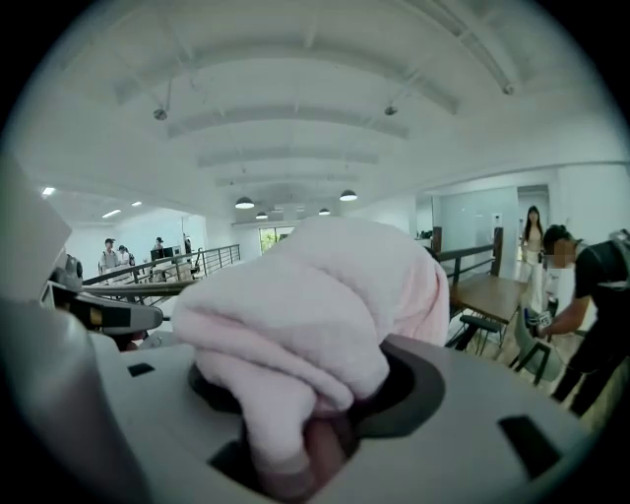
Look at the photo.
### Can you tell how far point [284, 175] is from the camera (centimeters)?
472.6

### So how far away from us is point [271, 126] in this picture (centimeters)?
258.0

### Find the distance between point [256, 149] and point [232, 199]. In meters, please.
3.001

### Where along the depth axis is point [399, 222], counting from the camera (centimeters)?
418.4

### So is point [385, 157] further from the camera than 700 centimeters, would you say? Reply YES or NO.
NO

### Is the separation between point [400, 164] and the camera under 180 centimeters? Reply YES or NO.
NO

